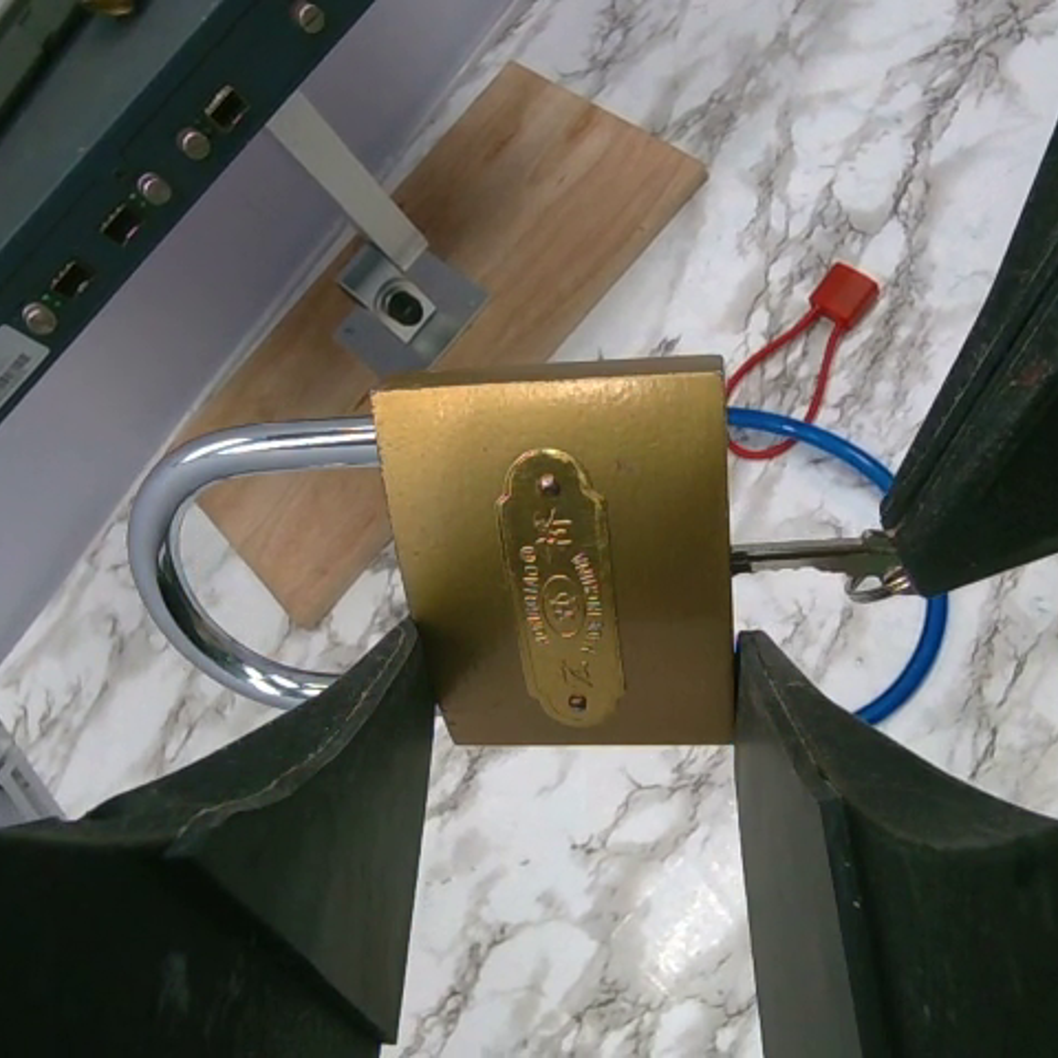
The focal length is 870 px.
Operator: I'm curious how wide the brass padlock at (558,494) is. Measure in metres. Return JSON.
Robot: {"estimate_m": 0.049}
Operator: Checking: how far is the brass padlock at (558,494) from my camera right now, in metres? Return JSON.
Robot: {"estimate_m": 0.123}
